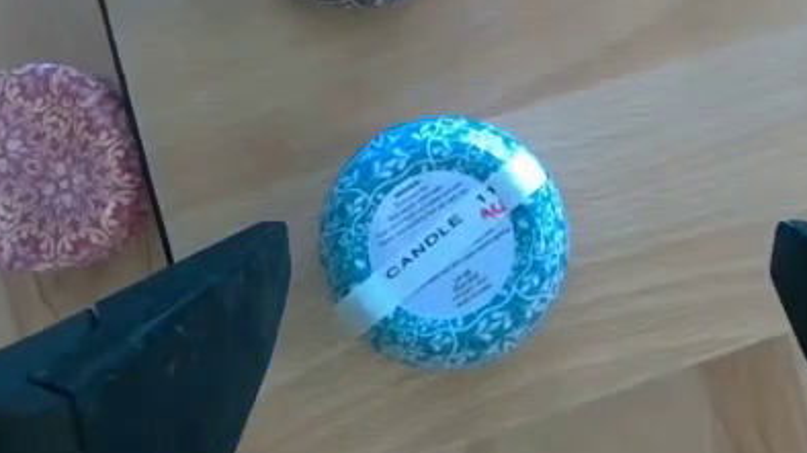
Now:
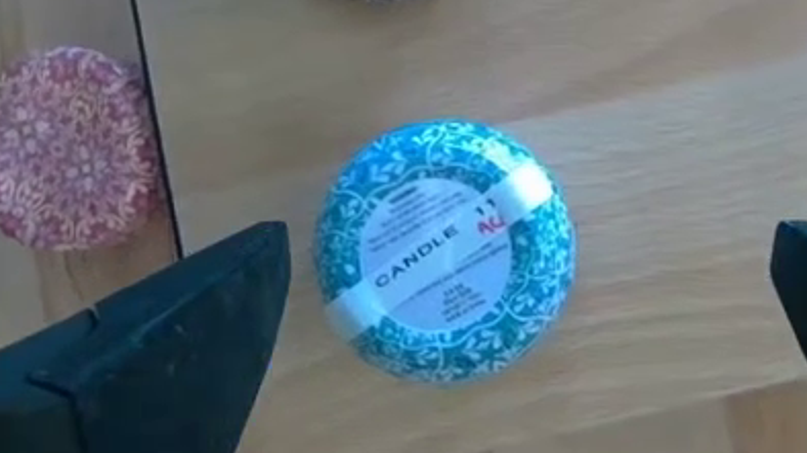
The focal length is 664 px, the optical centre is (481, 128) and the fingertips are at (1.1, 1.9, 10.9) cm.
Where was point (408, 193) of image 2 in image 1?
[412, 187]
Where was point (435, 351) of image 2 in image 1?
[448, 336]
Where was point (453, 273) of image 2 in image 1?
[460, 260]
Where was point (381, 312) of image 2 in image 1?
[394, 303]
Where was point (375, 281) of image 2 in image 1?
[386, 274]
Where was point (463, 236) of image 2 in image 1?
[467, 223]
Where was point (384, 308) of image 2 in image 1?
[396, 299]
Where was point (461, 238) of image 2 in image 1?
[466, 226]
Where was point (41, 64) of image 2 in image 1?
[9, 82]
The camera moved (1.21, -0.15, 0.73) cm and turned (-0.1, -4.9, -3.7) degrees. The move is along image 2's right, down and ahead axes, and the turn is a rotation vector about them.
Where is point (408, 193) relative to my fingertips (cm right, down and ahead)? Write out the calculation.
Match in image 1: (412, 187)
Lens distortion: small
Corrected for the turn = (412, 187) rotated by (0.1, 4.9, 3.7) degrees = (465, 183)
Shift in x = 465 - 408 = 57 px
Pixels from centre = 465 - 481 = -16 px
Depth = (focal length * move right - pixels from centre * move ahead) / shift = (664 * 1.21 - (-16) * 0.73) / 57 = (803.44 - (-11.68)) / 57 = 815.12 / 57 = 14.3 cm
Right of the camera = (x - centre x) * depth / focal length = (408 - 481) * 14.3 / 664 = -1.6 cm
Down from the camera = (y - centre y) * depth / focal length = (193 - 128) * 14.3 / 664 = 1.4 cm
Offset = (right, down, depth) - fingertips = (-1.6, 1.4, 14.3) - (1.1, 1.9, 10.9) = (-2.7, -0.5, 3.4) cm
Between the fingers? no
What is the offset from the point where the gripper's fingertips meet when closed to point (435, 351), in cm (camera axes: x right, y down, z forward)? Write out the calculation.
Match in image 1: (448, 336)
Lens distortion: small
Corrected for the turn = (448, 336) rotated by (0.1, 4.9, 3.7) degrees = (491, 334)
Shift in x = 491 - 435 = 56 px
Pixels from centre = 491 - 481 = 10 px
Depth = (focal length * move right - pixels from centre * move ahead) / shift = (664 * 1.21 - 10 * 0.73) / 56 = (803.44 - 7.3) / 56 = 796.14 / 56 = 14.2 cm
Right of the camera = (x - centre x) * depth / focal length = (435 - 481) * 14.2 / 664 = -1.0 cm
Down from the camera = (y - centre y) * depth / focal length = (351 - 128) * 14.2 / 664 = 4.8 cm
Offset = (right, down, depth) - fingertips = (-1.0, 4.8, 14.2) - (1.1, 1.9, 10.9) = (-2.1, 2.9, 3.3) cm
Between the fingers? no
